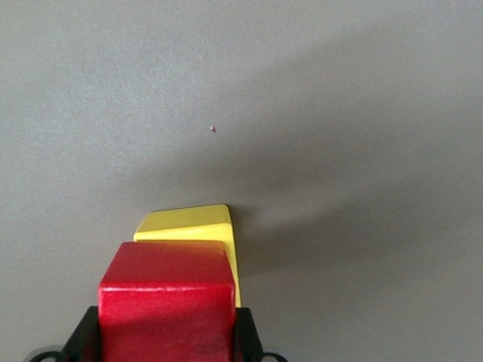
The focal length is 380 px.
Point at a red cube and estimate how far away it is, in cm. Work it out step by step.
Position in the image: (165, 323)
Edge pixels: (98, 321), (235, 321)
Size in pixels = 235 - 98 = 137 px
True size ≈ 5.0 cm
Depth = focal length · true size / size in pixels = 380 · 5.0 / 137 = 13.9 cm
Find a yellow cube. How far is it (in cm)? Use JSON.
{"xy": [195, 232], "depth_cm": 18.7}
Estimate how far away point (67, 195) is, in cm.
23.0
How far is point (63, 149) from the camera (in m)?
0.225
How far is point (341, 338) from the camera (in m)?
0.242
